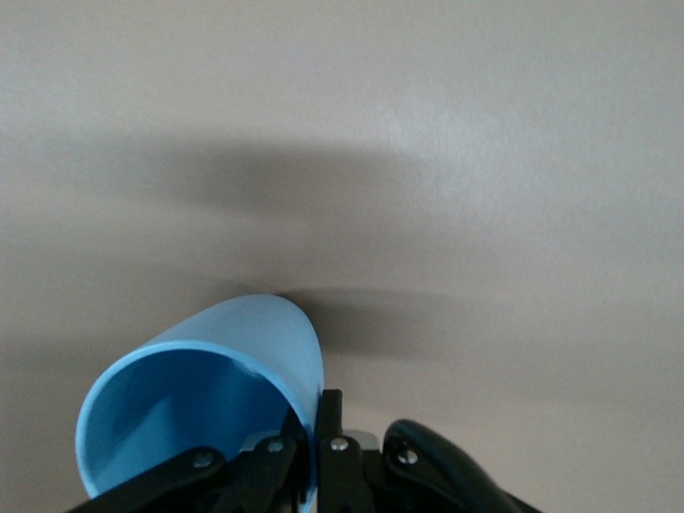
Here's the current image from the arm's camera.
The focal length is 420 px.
Prompt: Do you have the cup in sight?
Response: yep

